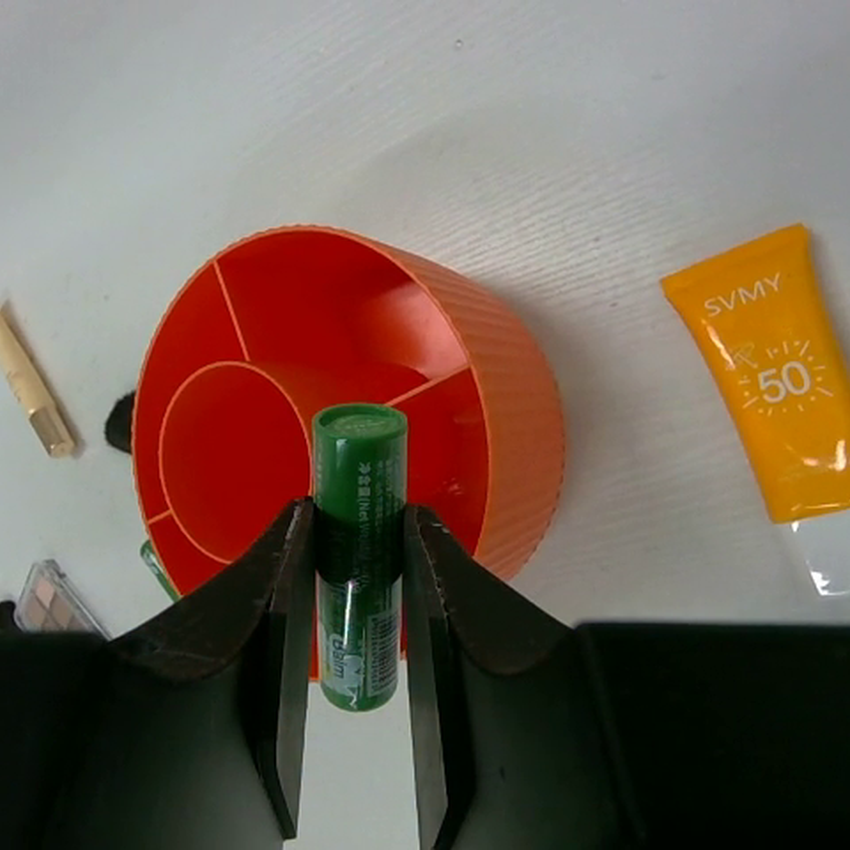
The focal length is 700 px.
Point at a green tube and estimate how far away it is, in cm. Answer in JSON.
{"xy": [358, 438], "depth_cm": 13.0}
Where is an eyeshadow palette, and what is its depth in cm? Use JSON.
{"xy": [52, 606], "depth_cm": 45.1}
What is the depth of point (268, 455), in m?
0.253
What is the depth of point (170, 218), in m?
0.382
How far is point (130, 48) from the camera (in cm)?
39.5
